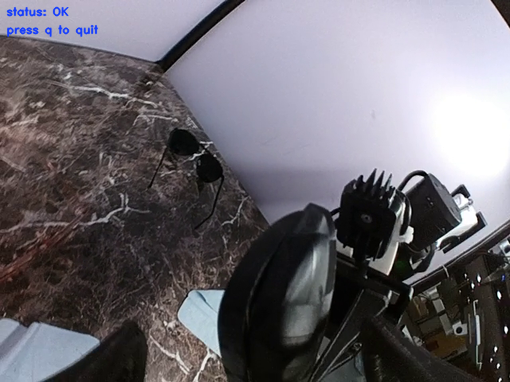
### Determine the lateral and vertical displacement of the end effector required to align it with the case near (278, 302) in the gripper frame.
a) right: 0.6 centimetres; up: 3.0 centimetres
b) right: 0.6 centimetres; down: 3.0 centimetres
a

